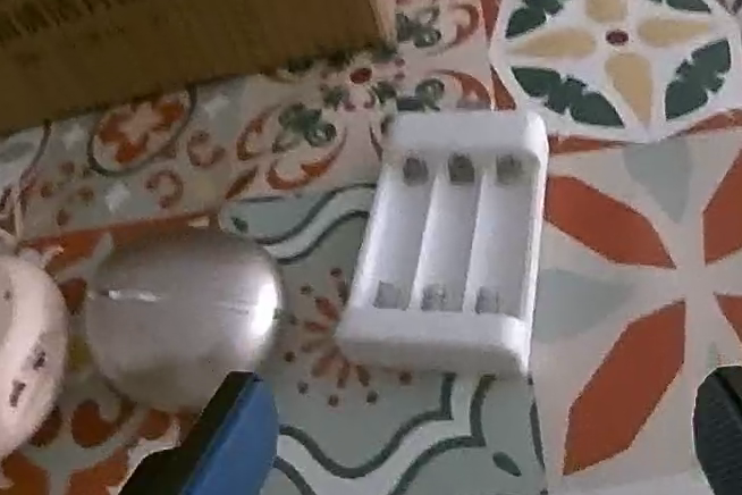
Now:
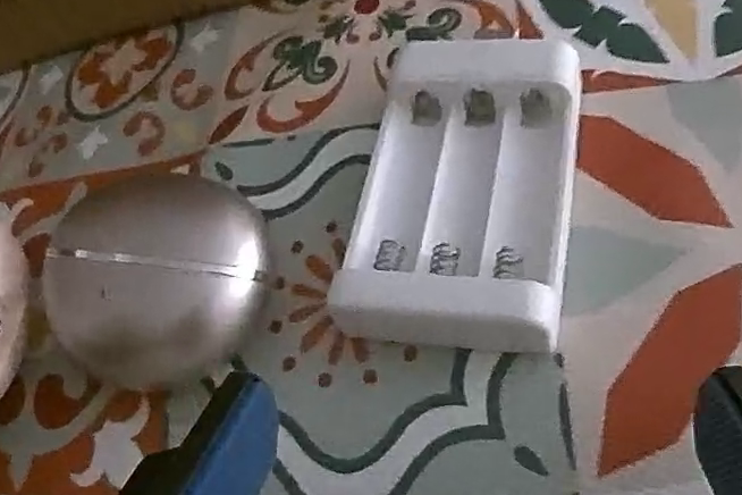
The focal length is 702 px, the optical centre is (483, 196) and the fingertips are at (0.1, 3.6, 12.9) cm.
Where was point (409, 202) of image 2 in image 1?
[402, 251]
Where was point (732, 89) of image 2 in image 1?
[680, 148]
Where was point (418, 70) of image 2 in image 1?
[408, 139]
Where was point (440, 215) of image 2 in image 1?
[429, 261]
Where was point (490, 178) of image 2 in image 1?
[471, 230]
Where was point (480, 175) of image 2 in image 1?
[462, 227]
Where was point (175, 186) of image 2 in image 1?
[195, 236]
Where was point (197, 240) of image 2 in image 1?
[219, 282]
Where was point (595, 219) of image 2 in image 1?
[559, 263]
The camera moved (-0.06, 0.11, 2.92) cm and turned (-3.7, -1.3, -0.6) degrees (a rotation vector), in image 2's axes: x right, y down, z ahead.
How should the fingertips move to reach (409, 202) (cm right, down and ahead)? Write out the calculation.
Same point in image 1: (402, 251)
Lens distortion: small
Corrected for the turn = (402, 251) rotated by (3.7, 1.3, 0.6) degrees = (418, 205)
Disparity in x = 418 - 409 = 9 px, too small to triangulate
Estimated depth ≈ 15.7 cm
Right of the camera = (x - centre x) * depth / focal length = (409 - 483) * 15.7 / 702 = -1.7 cm
Down from the camera = (y - centre y) * depth / focal length = (202 - 196) * 15.7 / 702 = 0.1 cm
Offset = (right, down, depth) - fingertips = (-1.7, 0.1, 15.7) - (0.1, 3.6, 12.9) = (-1.8, -3.5, 2.8) cm
If I closed now, would that point be between the fingertips? no
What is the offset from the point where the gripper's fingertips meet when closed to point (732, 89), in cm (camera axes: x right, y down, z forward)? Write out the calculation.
Same point in image 1: (680, 148)
Lens distortion: too large to triangulate
Estimated depth ≈ 17.1 cm
Right of the camera ≈ 6.4 cm
Down from the camera ≈ -2.8 cm
Offset = (right, down, depth) - fingertips = (6.4, -2.8, 17.1) - (0.1, 3.6, 12.9) = (6.3, -6.4, 4.2) cm
If I closed now, would that point be between the fingertips? no
